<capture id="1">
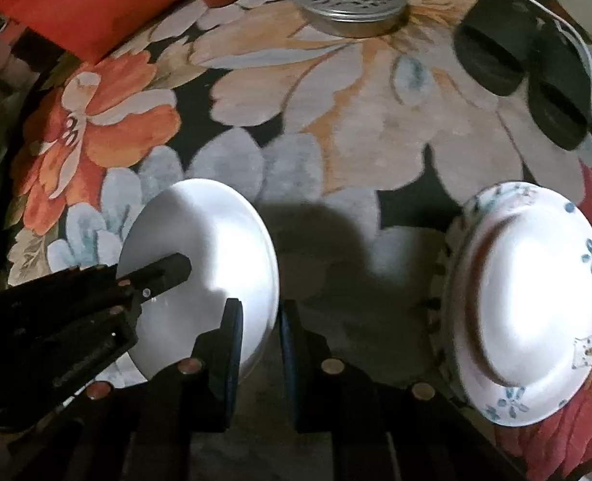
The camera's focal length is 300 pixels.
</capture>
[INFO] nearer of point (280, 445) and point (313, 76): point (280, 445)
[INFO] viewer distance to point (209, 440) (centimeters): 23.9
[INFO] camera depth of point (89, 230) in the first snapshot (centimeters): 29.5
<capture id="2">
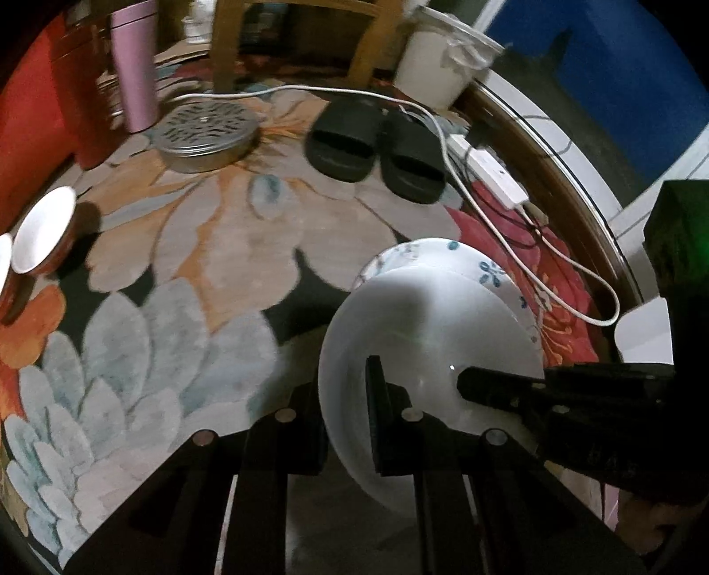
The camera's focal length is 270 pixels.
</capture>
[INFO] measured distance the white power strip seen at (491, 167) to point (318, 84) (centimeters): 37.8
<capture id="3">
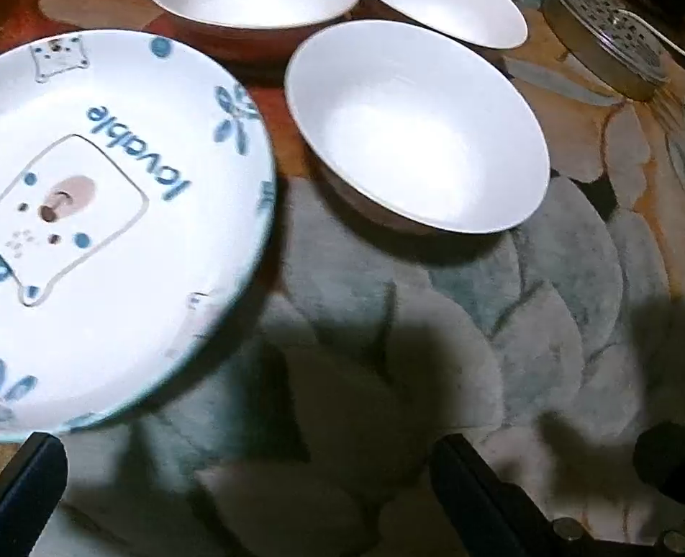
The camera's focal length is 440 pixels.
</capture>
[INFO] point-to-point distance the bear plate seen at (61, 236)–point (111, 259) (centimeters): 2.6
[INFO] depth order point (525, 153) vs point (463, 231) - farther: point (525, 153)
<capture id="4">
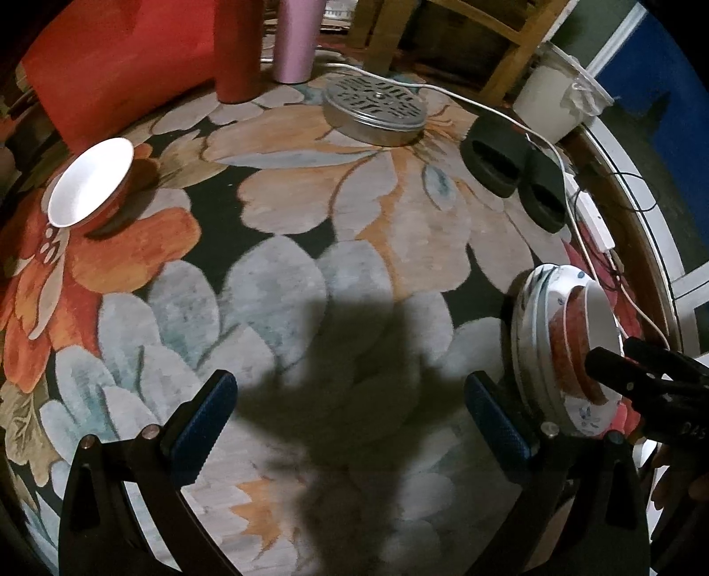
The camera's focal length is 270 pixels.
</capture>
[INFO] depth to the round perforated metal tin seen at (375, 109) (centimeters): 26.3
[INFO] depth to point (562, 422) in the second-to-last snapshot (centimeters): 18.6
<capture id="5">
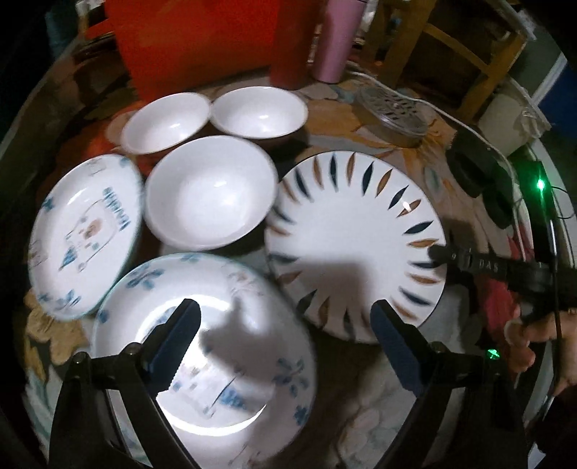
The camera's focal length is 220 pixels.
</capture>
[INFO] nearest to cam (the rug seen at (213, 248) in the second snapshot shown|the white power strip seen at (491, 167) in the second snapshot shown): rug
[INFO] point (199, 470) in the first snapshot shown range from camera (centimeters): 23.4
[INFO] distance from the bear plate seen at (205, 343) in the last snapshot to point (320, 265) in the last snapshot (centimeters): 12.5
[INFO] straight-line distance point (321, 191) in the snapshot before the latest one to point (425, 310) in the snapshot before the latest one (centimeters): 14.6
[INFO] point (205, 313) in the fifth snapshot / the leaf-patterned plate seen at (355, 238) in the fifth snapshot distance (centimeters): 16.1
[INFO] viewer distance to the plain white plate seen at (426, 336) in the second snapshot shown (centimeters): 14.5
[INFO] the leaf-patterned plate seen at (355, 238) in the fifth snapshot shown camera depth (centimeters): 22.3
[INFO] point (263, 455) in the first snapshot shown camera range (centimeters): 22.9
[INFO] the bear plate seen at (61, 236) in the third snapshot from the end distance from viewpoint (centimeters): 15.5
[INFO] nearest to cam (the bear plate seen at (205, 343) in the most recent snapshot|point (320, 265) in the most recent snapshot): bear plate seen at (205, 343) in the most recent snapshot
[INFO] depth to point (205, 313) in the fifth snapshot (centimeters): 17.0
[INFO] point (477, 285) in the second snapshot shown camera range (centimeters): 12.7
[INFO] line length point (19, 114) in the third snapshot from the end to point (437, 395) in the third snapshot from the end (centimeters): 23.3
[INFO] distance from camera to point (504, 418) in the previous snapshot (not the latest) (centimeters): 7.6
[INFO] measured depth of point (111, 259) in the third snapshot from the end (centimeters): 15.7
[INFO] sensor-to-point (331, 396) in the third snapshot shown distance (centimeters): 16.6
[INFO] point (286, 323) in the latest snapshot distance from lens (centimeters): 15.9
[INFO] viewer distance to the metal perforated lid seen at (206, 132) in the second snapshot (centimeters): 24.3
